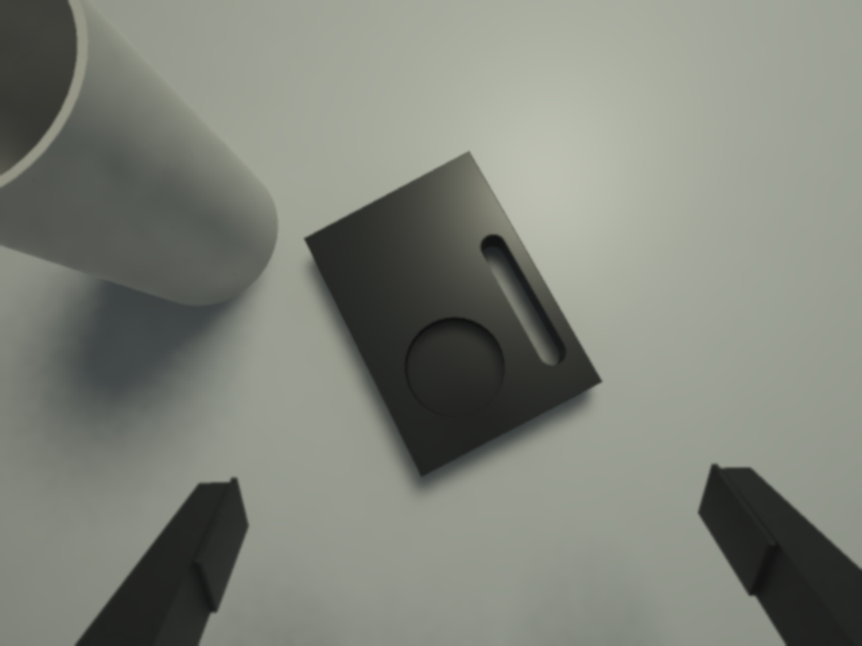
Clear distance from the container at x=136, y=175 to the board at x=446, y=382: 2 centimetres
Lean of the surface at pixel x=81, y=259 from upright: 0°
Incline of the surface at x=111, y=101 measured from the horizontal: 90°
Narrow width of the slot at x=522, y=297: 1 centimetre
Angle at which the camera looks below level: 80°
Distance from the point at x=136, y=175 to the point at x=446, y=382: 13 centimetres
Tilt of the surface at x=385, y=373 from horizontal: 0°
